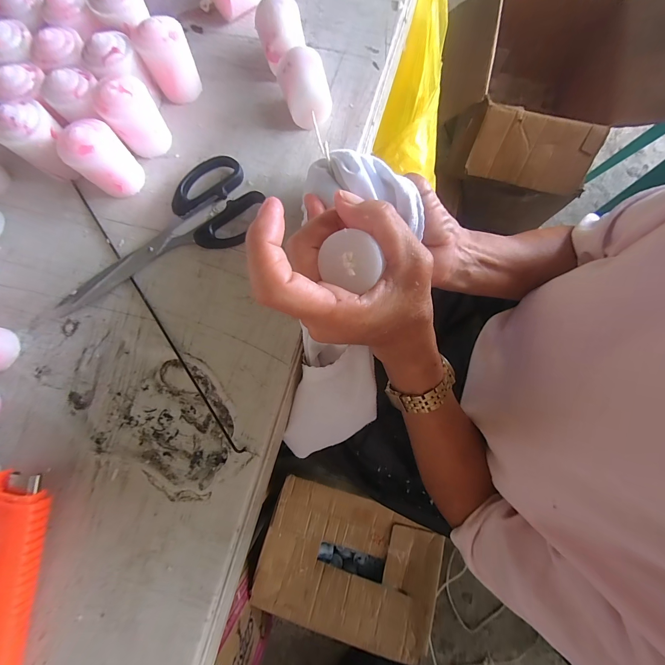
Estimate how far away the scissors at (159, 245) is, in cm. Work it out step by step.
Edges: (223, 155), (62, 316)
Actual size across the line of sight ≈ 17.5 cm
Size in pixels = √((223 − 62)² + (316 − 155)²) = 228 px
Focal length ≈ 300 px
Distance = focal length × actual size ÷ size in pixels = 300 × 17.5 ÷ 228 = 23.0 cm
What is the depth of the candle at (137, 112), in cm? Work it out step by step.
Edges: (109, 78), (156, 157)
Actual size across the line of sight ≈ 7.1 cm
Size in pixels = √((156 − 109)² + (157 − 78)²) = 92 px
Distance = focal length × actual size ÷ size in pixels = 300 × 7.1 ÷ 92 = 23.2 cm
